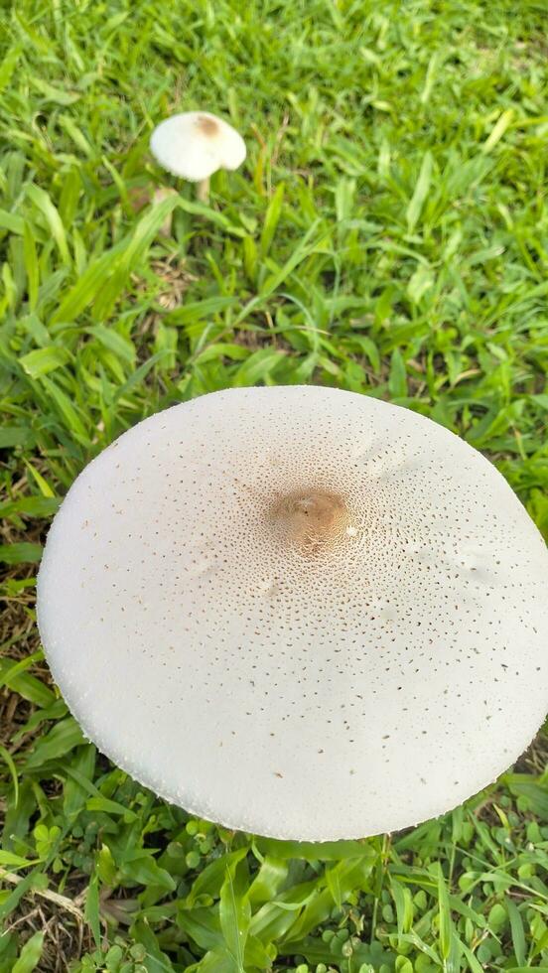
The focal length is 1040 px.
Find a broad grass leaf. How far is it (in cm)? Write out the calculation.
Pixel: (419, 193)
Edge pixels: (409, 231), (430, 152)
Size in pixels = √((430 - 409)² + (231 - 152)²) = 82 px
Actual size ≈ 5.7 cm
Distance from the camera = focal length × actual size / size in pixels = 1040 × 5.7 / 82 = 72.3 cm
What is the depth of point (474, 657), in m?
0.411
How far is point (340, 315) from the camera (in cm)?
67.1
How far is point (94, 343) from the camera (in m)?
0.610
